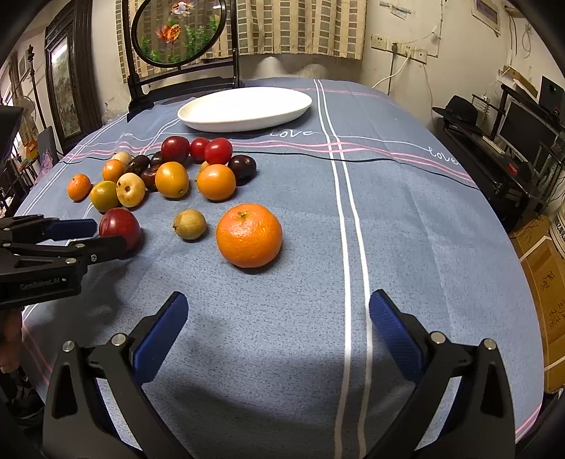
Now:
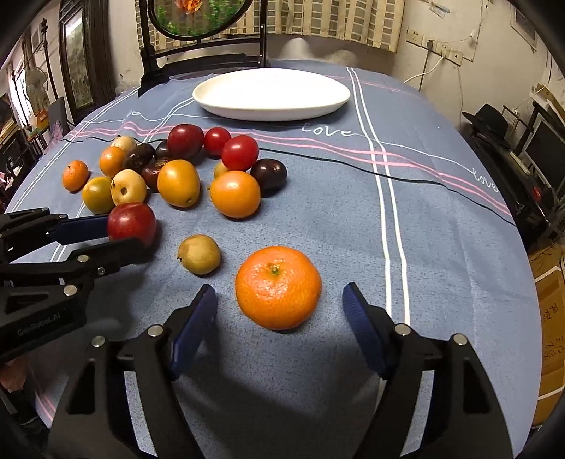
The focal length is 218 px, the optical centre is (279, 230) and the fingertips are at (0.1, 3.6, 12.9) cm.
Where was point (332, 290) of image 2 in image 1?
[294, 240]
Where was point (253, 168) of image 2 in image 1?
[229, 163]
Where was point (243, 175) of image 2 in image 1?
[221, 166]
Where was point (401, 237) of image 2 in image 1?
[354, 201]
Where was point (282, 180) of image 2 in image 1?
[253, 171]
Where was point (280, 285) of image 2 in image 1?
[247, 222]
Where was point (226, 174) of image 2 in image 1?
[208, 167]
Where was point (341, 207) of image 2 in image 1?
[301, 185]
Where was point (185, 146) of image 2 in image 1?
[176, 153]
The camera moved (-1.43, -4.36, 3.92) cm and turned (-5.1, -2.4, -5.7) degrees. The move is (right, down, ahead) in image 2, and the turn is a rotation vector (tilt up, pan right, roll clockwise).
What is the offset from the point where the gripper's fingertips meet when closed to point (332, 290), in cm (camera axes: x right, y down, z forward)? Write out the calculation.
In image 1: (294, 240)
Lens distortion: small
Corrected for the turn = (294, 240) rotated by (5.1, 2.4, 5.7) degrees = (303, 223)
Parallax in y = 223 - 290 = -67 px
Pixels from centre = 223 - 230 = -7 px
Depth = (focal length * move down - pixels from centre * move ahead) / parallax = (218 * (-4.36) - (-7) * 3.92) / (-67) = (-950.48 - (-27.44)) / (-67) = -923.04 / (-67) = 13.8 cm
Right of the camera ~ 3.5 cm
Down from the camera ~ 4.0 cm
Offset = (right, down, depth) - fingertips = (3.5, 4.0, 13.8) - (0.1, 3.6, 12.9) = (3.4, 0.4, 0.9) cm
If I closed now, would that point be between the fingertips? maybe
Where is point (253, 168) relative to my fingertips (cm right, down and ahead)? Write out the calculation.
In image 1: (229, 163)
Lens distortion: too large to triangulate
Depth by eye ~ 16.8 cm
Right of the camera ~ -2.1 cm
Down from the camera ~ -4.9 cm
Offset = (right, down, depth) - fingertips = (-2.1, -4.9, 16.8) - (0.1, 3.6, 12.9) = (-2.2, -8.5, 3.9) cm
If I closed now, would that point be between the fingertips? no
